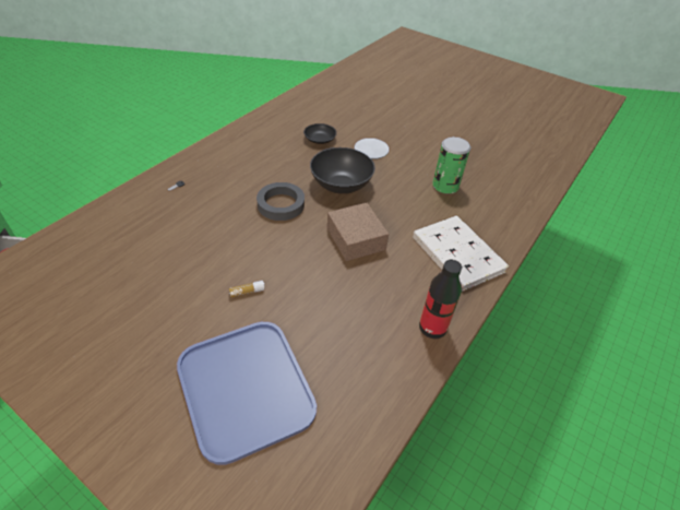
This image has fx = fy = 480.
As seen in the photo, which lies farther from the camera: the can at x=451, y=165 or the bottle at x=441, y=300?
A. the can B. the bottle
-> A
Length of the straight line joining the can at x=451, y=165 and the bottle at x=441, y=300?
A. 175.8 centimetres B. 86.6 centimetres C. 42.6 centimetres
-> C
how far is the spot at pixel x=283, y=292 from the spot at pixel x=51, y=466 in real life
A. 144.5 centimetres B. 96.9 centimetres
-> B
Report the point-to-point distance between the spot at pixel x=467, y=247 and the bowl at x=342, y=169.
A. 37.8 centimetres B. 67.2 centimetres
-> A
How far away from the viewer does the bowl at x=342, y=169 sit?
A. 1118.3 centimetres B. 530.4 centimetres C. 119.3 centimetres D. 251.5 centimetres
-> C
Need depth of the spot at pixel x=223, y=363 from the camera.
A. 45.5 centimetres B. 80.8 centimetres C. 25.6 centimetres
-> B
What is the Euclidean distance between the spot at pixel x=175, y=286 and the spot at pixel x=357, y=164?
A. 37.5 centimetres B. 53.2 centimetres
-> B
